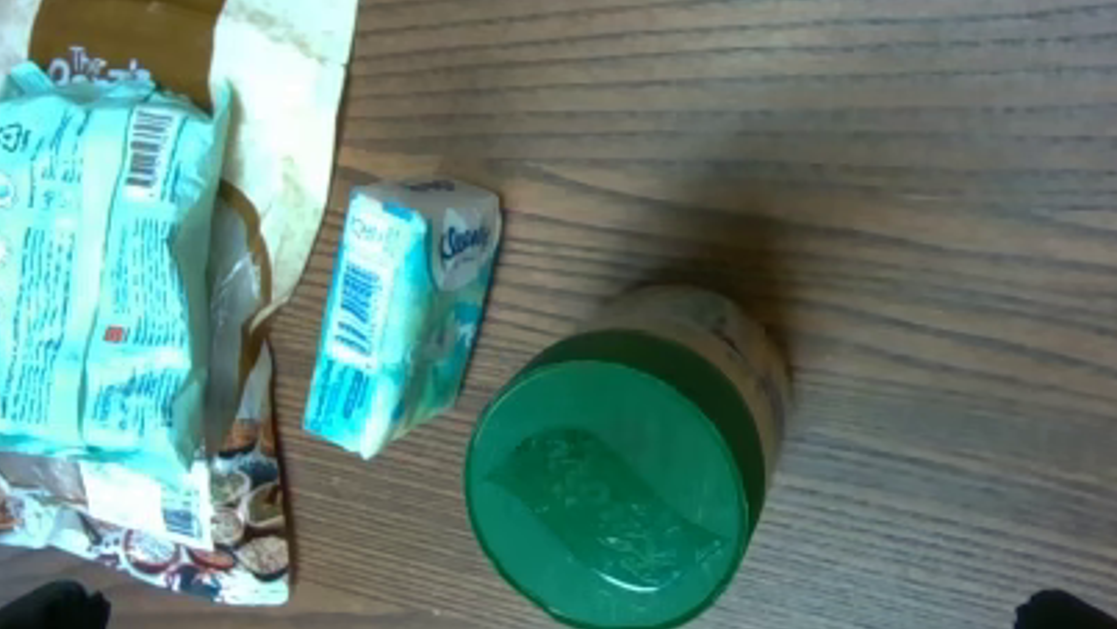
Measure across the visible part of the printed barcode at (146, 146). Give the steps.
Actual size ≈ 2.6 cm
Opposite edges: (134, 190), (157, 111)
Size in the image = √((157 − 134)² + (190 − 111)²) = 82 px
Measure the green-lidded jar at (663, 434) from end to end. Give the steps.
Actual size ≈ 9.1 cm
Opposite edges: (519, 591), (760, 331)
Size in the image = √((760 − 519)² + (591 − 331)²) = 355 px
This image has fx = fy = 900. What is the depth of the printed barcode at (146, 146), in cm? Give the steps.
Depth = focal length × actual size ÷ size in the image = 900 × 2.6 ÷ 82 = 28.5 cm
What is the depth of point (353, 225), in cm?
23.7
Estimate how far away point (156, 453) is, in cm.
28.0
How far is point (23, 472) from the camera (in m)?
0.31
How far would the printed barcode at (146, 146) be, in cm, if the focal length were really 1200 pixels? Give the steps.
Depth = focal length × actual size ÷ size in the image = 1200 × 2.6 ÷ 82 = 38.0 cm
